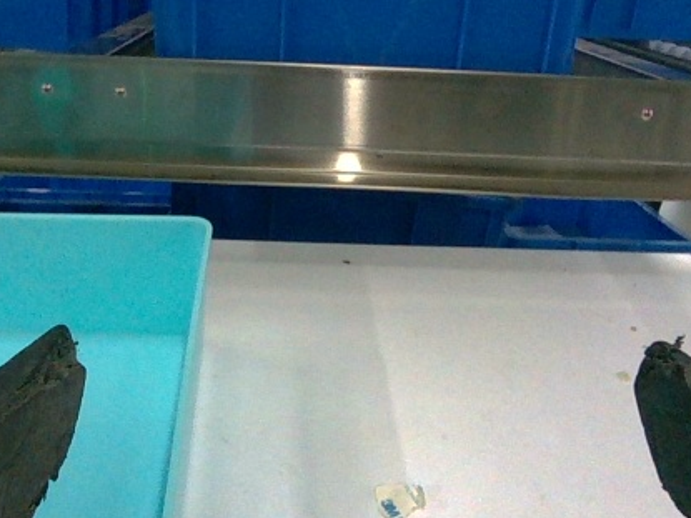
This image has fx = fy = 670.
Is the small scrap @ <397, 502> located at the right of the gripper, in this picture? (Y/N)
Y.
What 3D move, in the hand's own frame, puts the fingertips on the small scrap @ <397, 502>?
Right: 1.7 inches, down: 10.7 inches and forward: 6.5 inches.
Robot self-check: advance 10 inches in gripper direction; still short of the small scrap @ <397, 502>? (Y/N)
N.
